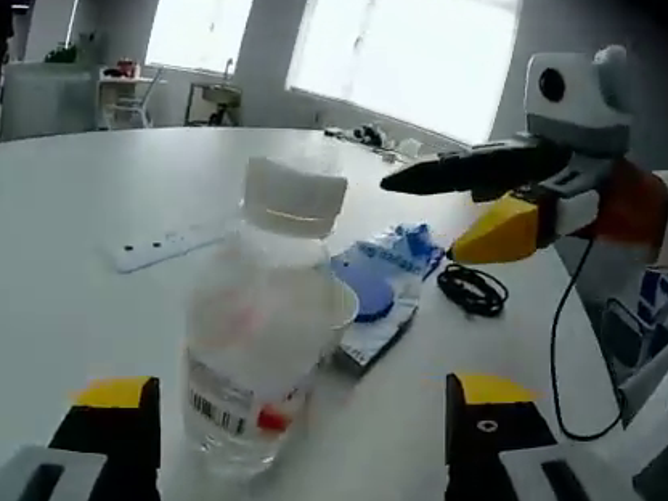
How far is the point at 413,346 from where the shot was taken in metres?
0.327

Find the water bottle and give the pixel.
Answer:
[249, 325]

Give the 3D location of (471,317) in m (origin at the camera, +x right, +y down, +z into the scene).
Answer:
(0.178, 0.087, 0.408)

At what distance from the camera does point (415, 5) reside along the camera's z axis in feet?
6.756

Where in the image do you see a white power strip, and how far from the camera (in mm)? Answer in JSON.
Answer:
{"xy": [169, 241], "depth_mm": 361}

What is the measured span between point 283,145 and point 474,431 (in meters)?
1.056

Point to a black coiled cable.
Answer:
[471,291]

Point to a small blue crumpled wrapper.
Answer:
[410, 244]

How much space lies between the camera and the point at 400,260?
16.96 inches

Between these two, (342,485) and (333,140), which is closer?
(342,485)

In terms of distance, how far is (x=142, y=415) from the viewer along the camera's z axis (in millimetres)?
77

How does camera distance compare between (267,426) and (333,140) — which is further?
(333,140)

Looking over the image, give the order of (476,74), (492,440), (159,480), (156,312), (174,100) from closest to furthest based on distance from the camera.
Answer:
(492,440), (159,480), (156,312), (476,74), (174,100)

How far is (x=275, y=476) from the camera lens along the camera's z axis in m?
0.170

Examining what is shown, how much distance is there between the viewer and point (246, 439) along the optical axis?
0.421 ft

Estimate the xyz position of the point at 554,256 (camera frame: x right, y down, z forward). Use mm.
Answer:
(652, 26, 844)

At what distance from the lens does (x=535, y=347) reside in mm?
379

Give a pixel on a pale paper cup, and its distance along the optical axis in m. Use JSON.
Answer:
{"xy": [342, 307], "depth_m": 0.221}

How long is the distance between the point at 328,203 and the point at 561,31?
2674 mm

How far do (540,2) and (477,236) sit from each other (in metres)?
2.691

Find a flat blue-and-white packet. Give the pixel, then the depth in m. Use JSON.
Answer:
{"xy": [376, 318], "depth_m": 0.336}

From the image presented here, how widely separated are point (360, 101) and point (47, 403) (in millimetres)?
2724

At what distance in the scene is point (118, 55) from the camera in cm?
363.3
